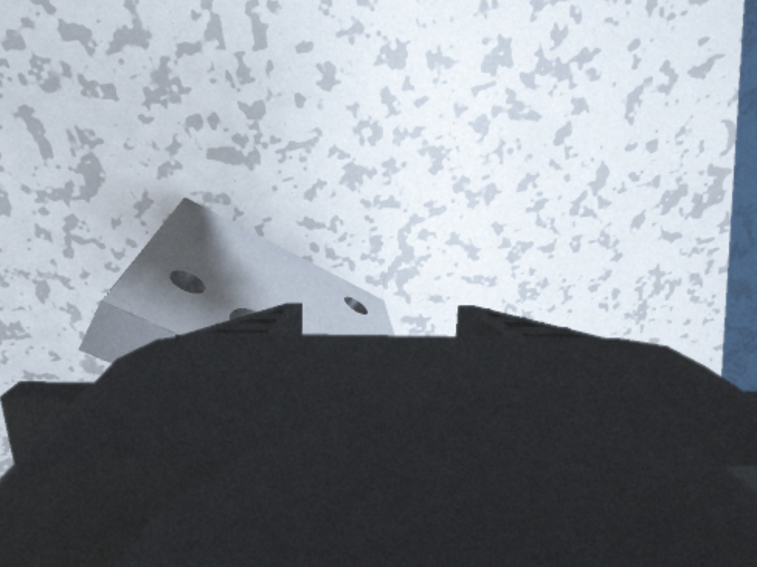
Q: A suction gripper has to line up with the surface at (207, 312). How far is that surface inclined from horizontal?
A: around 90°
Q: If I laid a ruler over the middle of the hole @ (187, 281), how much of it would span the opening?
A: around 1.6 cm
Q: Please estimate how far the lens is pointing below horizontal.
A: around 63°
